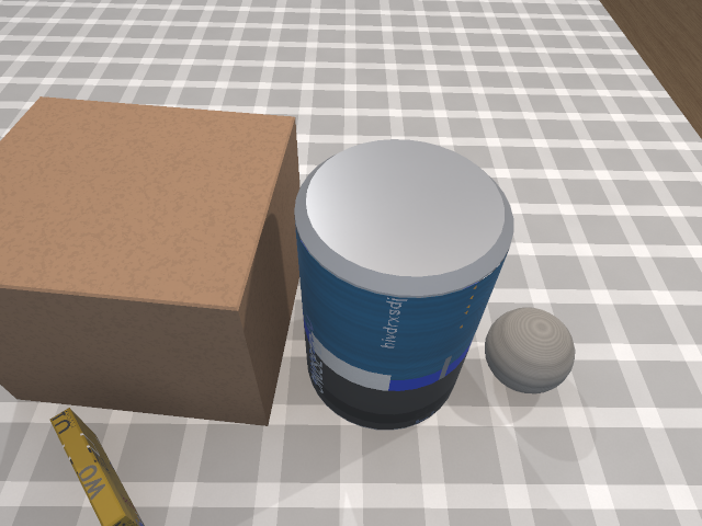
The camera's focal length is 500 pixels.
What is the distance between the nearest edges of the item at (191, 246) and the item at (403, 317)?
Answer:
12 mm.
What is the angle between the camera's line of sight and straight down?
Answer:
40°.
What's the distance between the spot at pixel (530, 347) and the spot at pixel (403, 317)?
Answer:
89 mm.
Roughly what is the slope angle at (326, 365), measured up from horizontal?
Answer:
90°.
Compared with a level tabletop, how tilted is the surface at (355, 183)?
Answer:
0°.
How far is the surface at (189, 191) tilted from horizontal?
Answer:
0°.
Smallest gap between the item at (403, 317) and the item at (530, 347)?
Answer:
11 mm.
